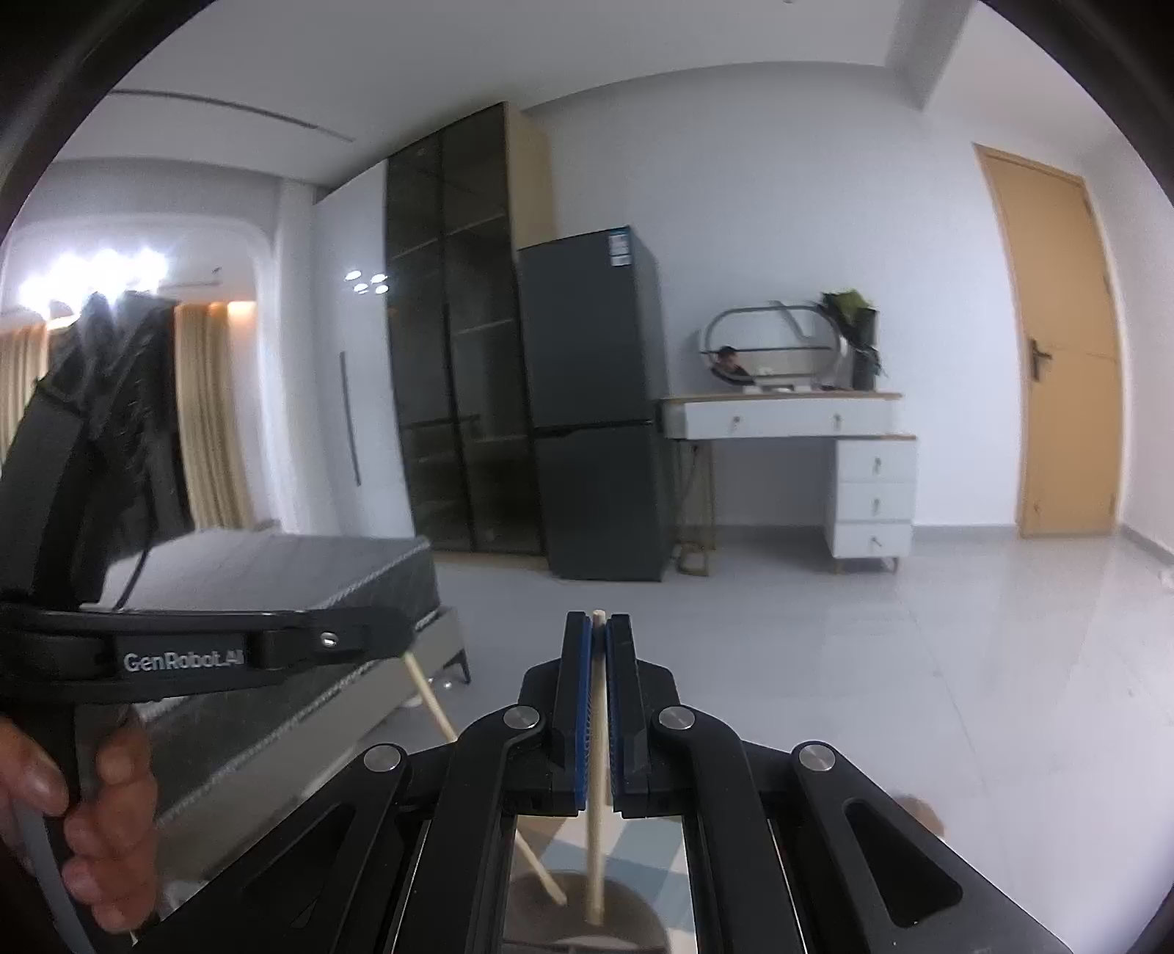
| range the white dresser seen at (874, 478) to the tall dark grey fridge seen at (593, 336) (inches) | 47 |
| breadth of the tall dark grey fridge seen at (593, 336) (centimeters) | 50 |
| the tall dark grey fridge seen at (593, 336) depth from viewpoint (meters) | 1.62 |
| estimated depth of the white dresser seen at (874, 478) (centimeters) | 148 |
